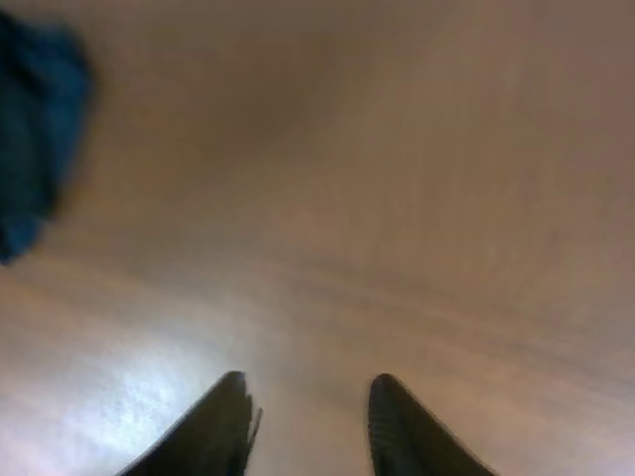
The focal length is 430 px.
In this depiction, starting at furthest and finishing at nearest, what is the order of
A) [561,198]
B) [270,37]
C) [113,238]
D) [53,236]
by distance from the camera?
[53,236] → [113,238] → [270,37] → [561,198]

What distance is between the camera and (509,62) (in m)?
0.276

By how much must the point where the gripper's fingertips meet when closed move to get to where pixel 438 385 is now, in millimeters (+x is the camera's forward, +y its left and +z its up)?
(190, -82, -63)

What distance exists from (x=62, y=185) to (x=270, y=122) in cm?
26.6

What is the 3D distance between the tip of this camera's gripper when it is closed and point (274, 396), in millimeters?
260

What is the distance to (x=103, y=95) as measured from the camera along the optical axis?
43.9cm

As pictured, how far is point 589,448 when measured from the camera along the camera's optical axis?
248 mm

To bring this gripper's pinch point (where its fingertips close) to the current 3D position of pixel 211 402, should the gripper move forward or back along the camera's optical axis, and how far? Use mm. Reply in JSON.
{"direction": "back", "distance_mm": 19}

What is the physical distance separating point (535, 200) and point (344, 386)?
180mm

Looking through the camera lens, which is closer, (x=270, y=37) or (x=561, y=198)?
(x=561, y=198)

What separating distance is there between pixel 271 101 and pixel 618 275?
0.882 feet

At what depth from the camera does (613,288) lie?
0.247 meters

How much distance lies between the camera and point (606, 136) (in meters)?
0.252

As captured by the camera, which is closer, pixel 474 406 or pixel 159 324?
pixel 474 406

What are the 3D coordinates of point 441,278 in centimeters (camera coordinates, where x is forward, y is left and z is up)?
(28.8, -8.2, -2.7)

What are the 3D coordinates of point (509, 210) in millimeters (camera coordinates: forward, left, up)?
(272, -121, 17)

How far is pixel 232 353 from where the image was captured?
35.5 cm

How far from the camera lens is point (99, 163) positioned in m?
0.436

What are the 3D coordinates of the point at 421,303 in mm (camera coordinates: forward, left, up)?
(292, -70, -44)

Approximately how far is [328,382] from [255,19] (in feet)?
0.992

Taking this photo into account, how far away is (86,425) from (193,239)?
23.0 cm

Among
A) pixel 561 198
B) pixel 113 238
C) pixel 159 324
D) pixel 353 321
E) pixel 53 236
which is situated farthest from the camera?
pixel 53 236

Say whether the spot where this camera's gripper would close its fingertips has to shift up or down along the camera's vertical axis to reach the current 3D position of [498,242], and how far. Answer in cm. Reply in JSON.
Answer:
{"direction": "up", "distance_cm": 3.2}

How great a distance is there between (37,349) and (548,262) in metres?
0.505

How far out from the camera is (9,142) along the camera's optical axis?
41.7cm

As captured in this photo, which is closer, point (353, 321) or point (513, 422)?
point (513, 422)

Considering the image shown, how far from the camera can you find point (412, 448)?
62 millimetres
